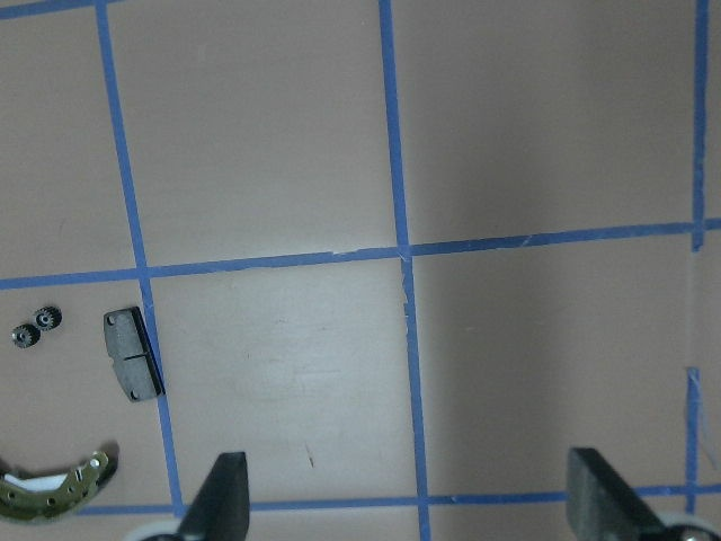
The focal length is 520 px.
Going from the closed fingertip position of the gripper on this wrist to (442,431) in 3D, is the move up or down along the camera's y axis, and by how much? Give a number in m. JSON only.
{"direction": "down", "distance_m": 0.087}

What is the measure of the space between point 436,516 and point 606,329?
0.232 meters

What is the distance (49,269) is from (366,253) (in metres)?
0.296

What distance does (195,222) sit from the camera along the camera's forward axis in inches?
18.30

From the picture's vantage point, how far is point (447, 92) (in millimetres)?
429

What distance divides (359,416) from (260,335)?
118 mm

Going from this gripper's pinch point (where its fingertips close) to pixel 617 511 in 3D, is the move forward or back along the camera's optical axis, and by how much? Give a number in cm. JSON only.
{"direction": "back", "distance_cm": 4.5}

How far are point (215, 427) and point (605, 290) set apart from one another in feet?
1.226

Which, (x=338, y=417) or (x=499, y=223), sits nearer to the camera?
(x=499, y=223)

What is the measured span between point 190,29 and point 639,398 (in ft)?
1.634

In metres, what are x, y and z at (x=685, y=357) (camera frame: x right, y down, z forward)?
(0.276, 0.073, 0.448)

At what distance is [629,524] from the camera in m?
0.111

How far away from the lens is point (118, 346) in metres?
0.480

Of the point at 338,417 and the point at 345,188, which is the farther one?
the point at 338,417

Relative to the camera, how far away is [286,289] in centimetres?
46.8

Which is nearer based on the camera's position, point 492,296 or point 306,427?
point 492,296

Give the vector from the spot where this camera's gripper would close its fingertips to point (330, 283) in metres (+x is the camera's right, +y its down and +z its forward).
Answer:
(-0.042, -0.048, 0.303)

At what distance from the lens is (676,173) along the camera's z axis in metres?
0.424

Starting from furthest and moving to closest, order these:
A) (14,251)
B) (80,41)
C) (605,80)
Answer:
(14,251), (80,41), (605,80)

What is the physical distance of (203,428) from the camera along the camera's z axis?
497 mm

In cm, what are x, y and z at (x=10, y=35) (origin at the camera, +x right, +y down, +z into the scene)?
(-30.7, -20.6, 45.2)

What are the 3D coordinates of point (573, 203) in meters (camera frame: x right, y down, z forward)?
(0.175, -0.058, 0.435)

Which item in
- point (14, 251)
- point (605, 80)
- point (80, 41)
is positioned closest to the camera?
point (605, 80)

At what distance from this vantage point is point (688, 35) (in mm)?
407

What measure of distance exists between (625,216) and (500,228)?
0.102 metres

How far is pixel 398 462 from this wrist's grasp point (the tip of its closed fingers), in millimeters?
347

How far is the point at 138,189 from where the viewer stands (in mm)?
465
